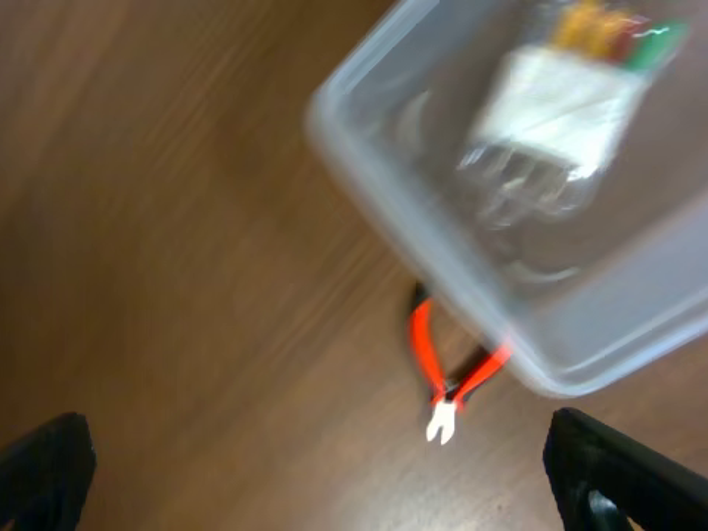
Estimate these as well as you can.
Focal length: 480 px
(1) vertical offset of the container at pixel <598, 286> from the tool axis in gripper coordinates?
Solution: Down 7 centimetres.
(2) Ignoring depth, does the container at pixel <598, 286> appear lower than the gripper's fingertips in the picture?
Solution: No.
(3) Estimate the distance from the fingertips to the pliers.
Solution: About 26 centimetres.
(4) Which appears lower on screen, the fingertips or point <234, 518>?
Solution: Point <234, 518>.
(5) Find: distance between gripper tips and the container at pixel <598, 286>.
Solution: About 26 centimetres.
